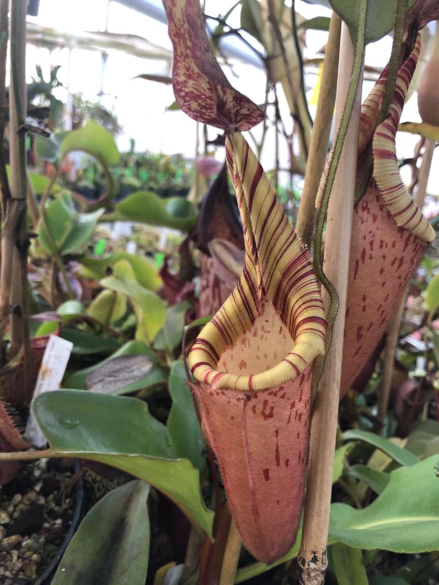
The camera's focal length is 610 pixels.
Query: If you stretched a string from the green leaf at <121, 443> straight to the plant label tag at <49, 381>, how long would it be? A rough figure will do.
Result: ~4 in
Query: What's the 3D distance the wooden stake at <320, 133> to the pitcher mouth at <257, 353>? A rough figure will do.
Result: Looks like 5 in.
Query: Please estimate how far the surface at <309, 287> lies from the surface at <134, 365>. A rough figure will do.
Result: That's roughly 10 in.
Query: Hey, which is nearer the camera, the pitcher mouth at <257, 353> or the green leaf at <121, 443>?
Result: It looks like the pitcher mouth is nearer.
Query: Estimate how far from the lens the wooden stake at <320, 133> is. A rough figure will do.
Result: 15 in or so.
